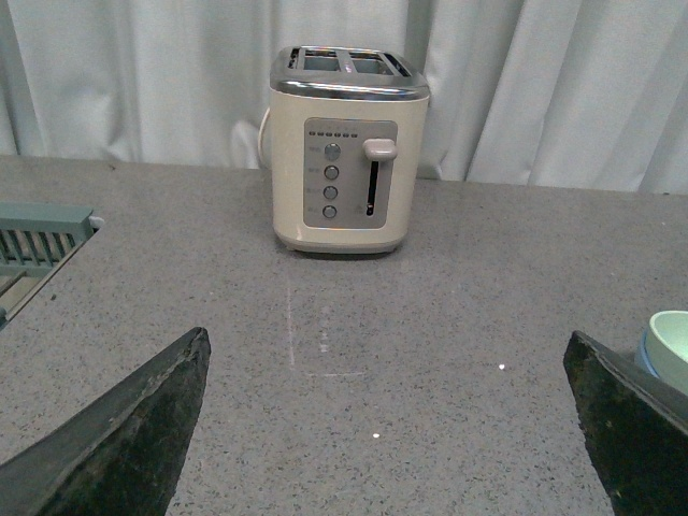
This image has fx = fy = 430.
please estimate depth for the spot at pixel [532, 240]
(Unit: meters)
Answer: around 0.559 meters
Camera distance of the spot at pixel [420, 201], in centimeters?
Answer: around 64.0 centimeters
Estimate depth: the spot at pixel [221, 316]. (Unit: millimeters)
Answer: around 395 millimeters
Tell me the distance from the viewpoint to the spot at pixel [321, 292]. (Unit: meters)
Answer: around 0.437 meters
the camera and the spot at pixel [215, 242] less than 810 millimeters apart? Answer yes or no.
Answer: yes
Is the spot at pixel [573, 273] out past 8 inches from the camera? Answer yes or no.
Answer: yes
